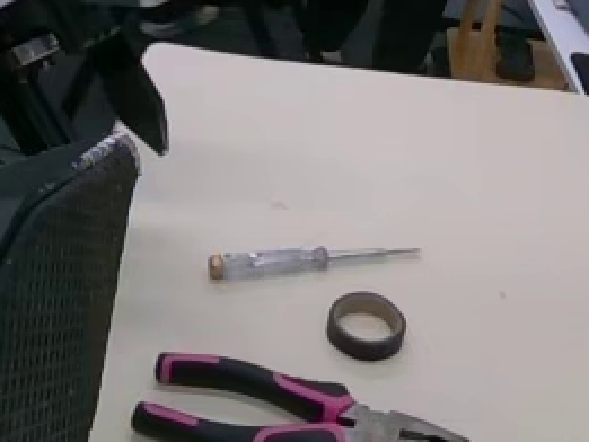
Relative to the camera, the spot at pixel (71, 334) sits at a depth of 8.5 cm.
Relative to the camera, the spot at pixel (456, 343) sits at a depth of 49.6 cm.
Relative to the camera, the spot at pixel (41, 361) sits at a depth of 7.8 cm.
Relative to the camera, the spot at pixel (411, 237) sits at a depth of 57.0 cm.
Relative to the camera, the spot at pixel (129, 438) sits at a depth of 42.9 cm.
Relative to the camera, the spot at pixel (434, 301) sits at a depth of 52.4 cm.
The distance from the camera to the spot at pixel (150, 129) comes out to 52.3 cm.
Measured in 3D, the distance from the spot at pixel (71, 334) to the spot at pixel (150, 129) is 44.7 cm.
